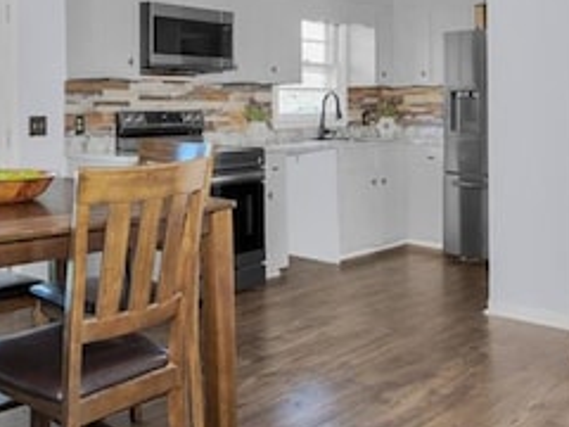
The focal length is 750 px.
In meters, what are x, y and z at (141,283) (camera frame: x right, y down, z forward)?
(-0.35, 0.16, 1.80)

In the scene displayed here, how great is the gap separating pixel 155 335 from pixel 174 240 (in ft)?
6.39

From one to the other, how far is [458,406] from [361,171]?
3.02m

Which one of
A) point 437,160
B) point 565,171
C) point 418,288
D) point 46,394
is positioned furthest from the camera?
point 437,160

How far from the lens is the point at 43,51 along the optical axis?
4249 mm

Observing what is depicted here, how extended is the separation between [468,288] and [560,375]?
1.54 m

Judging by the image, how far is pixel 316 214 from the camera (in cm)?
581

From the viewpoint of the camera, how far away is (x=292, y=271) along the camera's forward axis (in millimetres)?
5416

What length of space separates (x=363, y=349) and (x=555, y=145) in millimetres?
1498

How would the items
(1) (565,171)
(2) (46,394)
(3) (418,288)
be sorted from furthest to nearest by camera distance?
(3) (418,288) > (1) (565,171) > (2) (46,394)

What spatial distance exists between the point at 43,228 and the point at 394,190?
4.86 meters

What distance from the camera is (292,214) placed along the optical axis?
18.9ft

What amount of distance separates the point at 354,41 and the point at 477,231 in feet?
6.48

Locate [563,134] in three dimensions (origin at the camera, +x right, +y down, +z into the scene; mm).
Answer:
(1415, -436, 4140)

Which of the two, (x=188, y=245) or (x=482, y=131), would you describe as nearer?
(x=188, y=245)

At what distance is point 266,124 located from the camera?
5943 mm

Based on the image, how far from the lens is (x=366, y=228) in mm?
6063

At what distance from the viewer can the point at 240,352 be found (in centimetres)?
370

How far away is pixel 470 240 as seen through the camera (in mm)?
5875

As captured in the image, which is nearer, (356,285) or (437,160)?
(356,285)

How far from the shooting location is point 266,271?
509cm

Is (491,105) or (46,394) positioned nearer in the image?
(46,394)

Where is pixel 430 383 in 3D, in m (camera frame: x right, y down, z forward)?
(0.58, 0.69, 3.40)
